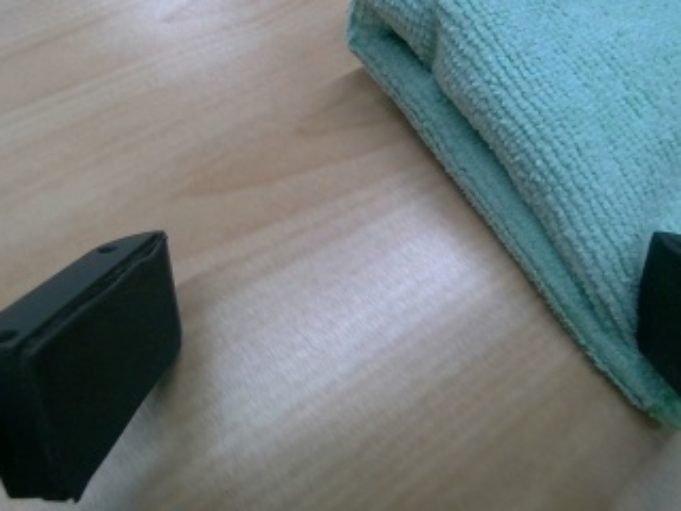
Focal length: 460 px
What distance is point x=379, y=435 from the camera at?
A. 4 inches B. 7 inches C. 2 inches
A
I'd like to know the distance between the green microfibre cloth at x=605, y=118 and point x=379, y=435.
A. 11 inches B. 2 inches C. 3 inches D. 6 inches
C
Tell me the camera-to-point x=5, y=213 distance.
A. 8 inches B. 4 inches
B
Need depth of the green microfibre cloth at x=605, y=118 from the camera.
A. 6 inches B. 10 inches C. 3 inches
C
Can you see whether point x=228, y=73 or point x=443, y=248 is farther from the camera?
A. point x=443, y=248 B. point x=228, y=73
B
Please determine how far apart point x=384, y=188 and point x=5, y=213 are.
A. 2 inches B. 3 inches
B
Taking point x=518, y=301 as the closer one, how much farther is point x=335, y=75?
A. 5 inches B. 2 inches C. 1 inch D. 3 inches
C
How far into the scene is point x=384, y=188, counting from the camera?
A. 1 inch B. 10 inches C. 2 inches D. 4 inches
D
